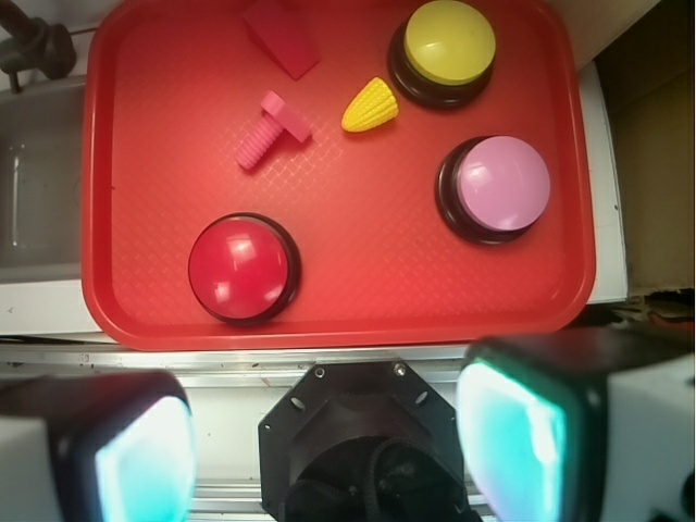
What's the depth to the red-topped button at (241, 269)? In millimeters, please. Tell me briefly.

The distance from the camera to the red-topped button at (241, 269) is 251 mm.

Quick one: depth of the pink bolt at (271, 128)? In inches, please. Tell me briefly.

The distance from the camera to the pink bolt at (271, 128) is 10.5 in.

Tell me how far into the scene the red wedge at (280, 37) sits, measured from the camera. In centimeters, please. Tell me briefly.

From the lens, the red wedge at (280, 37) is about 28.6 cm away.

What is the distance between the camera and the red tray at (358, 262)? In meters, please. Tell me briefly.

In this image, the depth of the red tray at (358, 262) is roughly 0.289 m.

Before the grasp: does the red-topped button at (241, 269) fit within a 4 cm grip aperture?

No.

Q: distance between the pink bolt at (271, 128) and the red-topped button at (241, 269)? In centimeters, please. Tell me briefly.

distance from the pink bolt at (271, 128) to the red-topped button at (241, 269) is roughly 10.8 cm

